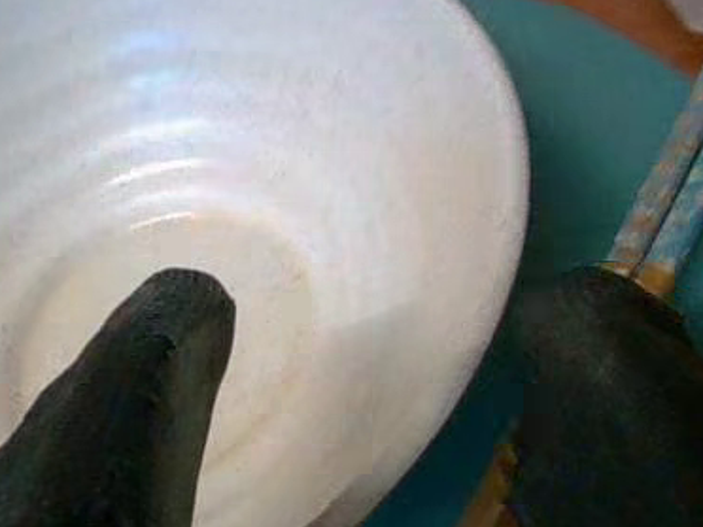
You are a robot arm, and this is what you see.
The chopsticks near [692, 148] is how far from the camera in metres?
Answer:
0.156 meters.
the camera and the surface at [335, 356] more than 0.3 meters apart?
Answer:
No.
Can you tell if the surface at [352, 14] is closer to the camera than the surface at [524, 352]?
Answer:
No.
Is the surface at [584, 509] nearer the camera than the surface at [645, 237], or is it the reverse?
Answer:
The surface at [584, 509].
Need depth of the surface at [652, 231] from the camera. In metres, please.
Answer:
0.147 meters.
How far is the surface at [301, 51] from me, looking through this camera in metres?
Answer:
0.165 meters.
